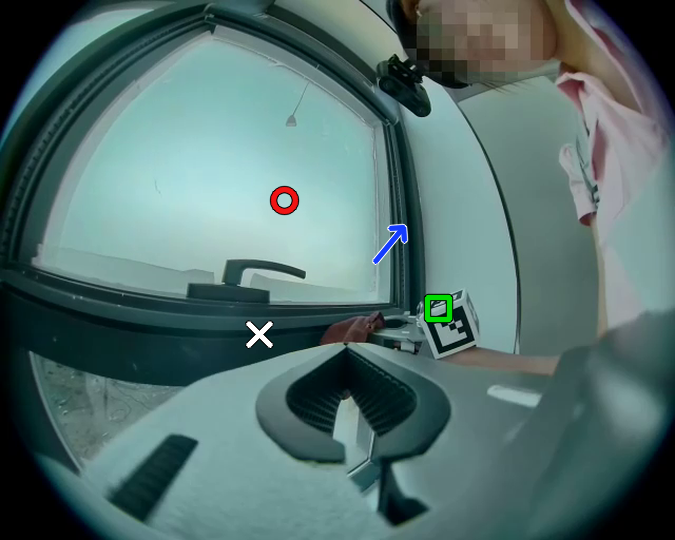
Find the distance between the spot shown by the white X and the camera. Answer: The spot shown by the white X lies at roughly 7.6 inches from the camera.
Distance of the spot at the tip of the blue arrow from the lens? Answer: The camera is separated from the spot at the tip of the blue arrow by 18.2 inches.
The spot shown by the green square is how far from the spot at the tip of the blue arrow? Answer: In the real scene, the spot at the tip of the blue arrow and the spot shown by the green square are separated by 13.6 inches, point to point.
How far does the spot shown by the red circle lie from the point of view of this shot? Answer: Seen from the camera, the spot shown by the red circle lies at a depth of 11.6 inches.
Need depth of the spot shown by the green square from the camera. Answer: The spot shown by the green square is at a depth of 6.8 inches.
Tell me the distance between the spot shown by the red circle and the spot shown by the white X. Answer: The distance separating the spot shown by the red circle and the spot shown by the white X is roughly 9.8 inches.
